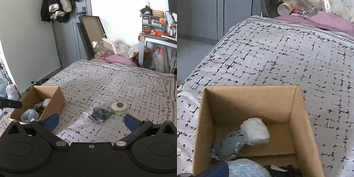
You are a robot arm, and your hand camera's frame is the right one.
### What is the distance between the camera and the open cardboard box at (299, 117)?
approx. 32.3 centimetres

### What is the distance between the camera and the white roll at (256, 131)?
approx. 33.4 centimetres

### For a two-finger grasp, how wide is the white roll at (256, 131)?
approx. 4.1 centimetres

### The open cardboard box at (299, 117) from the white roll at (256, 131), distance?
approx. 7.5 centimetres

